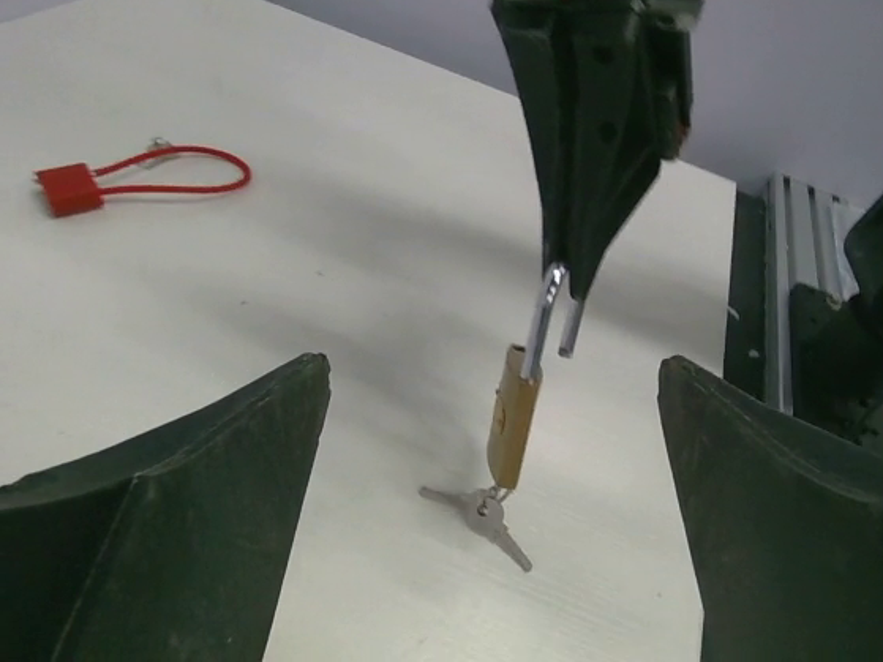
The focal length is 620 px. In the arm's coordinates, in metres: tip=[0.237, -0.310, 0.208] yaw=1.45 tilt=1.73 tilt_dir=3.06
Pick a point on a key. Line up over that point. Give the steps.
Key: pixel (484, 511)
Spot straight below the gripper: (394, 651)
Error right in the picture ≈ 0.039 m
Error up in the picture ≈ 0.071 m
Picture right, in the arm's axes = (cos(yaw), sin(yaw)) = (cos(1.45), sin(1.45)) = (0.121, 0.993)
Picture up, in the arm's axes = (-sin(yaw), cos(yaw)) = (-0.993, 0.121)
Move = error right × picture right + error up × picture up = 0.039 × (0.121, 0.993) + 0.071 × (-0.993, 0.121) = (-0.066, 0.047) m
Goal = tip + move = (0.237, -0.310) + (-0.066, 0.047) = (0.171, -0.263) m
Length of the move = √((-0.066)² + 0.047²) = 0.081 m
Lined up before moving (within 0.02 m)? 0.081 ≥ 0.02, so no
